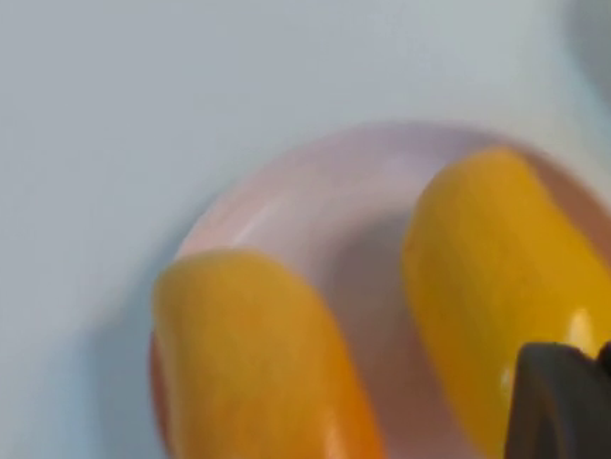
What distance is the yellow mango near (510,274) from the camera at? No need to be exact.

~11 inches

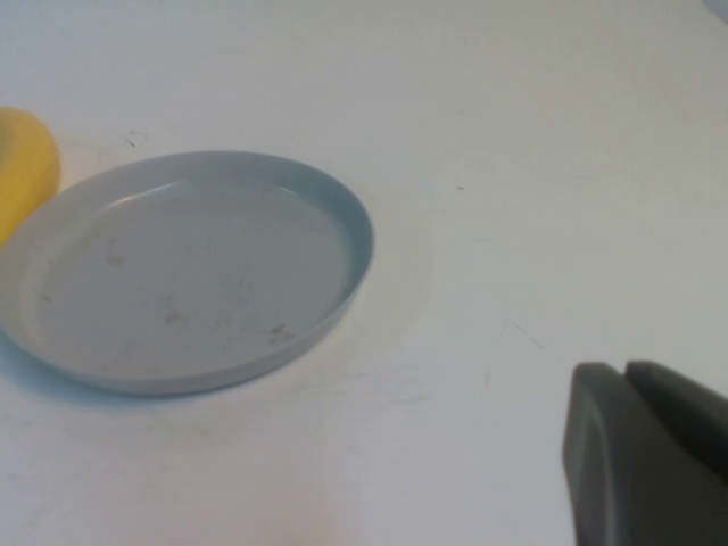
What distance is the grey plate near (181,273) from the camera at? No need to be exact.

~14 inches

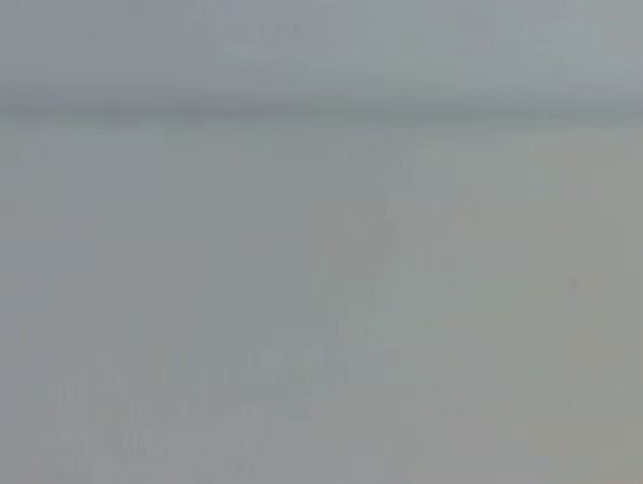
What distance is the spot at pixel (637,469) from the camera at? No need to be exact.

~17 inches

